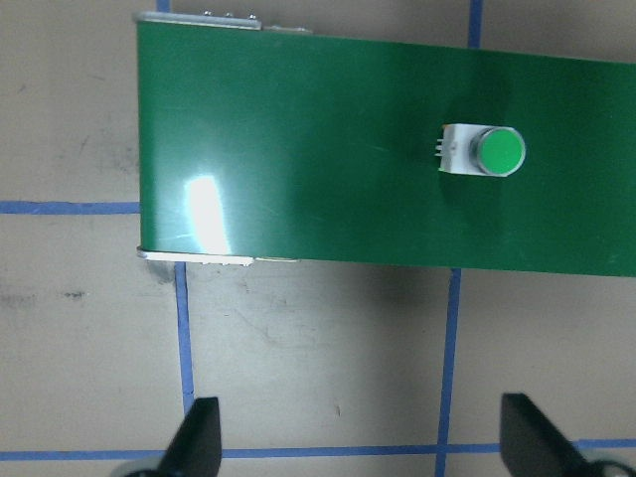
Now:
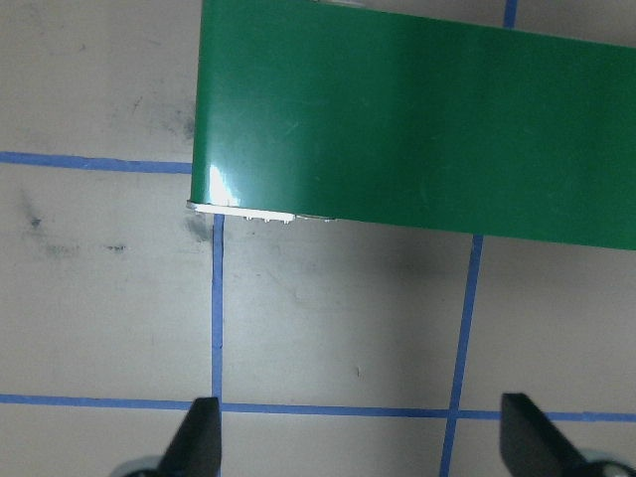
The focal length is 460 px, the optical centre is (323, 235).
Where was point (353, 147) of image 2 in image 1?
[311, 183]
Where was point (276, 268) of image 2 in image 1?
[245, 307]
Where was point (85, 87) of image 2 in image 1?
[29, 129]
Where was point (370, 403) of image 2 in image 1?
[353, 442]
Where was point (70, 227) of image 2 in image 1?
[23, 275]
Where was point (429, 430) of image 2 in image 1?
[418, 467]
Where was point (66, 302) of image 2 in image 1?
[25, 353]
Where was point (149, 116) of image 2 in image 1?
[99, 156]
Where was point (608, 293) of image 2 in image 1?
[599, 315]
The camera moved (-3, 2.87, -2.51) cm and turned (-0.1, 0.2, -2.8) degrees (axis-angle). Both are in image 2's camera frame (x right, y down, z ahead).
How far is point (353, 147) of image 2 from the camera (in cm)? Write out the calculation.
Match in image 1: (311, 183)
Lens distortion: small
Corrected for the turn = (311, 183) rotated by (0.1, -0.2, 2.8) degrees = (312, 182)
Disparity in x = 312 - 353 = -41 px
Pixels from centre = 312 - 323 = -11 px
Depth = (focal length * move right - pixels from centre * move ahead) / disparity = (460 * (-3) - (-11) * (-2.51)) / (-41) = (-1380 - 27.61) / (-41) = -1407.61 / (-41) = 34.3 cm
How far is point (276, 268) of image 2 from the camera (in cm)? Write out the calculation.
Match in image 1: (245, 307)
Lens distortion: small
Corrected for the turn = (245, 307) rotated by (0.1, -0.2, 2.8) degrees = (240, 302)
Disparity in x = 240 - 276 = -36 px
Pixels from centre = 240 - 323 = -83 px
Depth = (focal length * move right - pixels from centre * move ahead) / disparity = (460 * (-3) - (-83) * (-2.51)) / (-36) = (-1380 - 208.33) / (-36) = -1588.33 / (-36) = 44.1 cm
